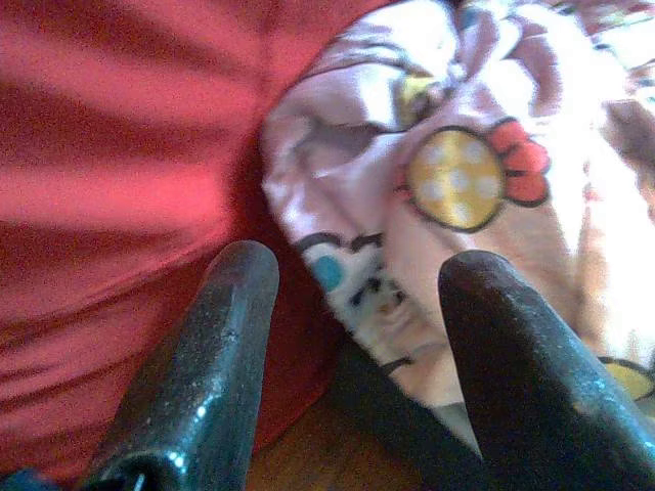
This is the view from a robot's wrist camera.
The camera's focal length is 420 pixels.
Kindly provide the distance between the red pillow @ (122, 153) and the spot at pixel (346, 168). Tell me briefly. Roughly 6.2 inches in a straight line.
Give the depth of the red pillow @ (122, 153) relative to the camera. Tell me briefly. The camera is 7.2 inches from the red pillow @ (122, 153).
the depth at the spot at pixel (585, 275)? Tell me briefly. I'd estimate 9.3 inches.
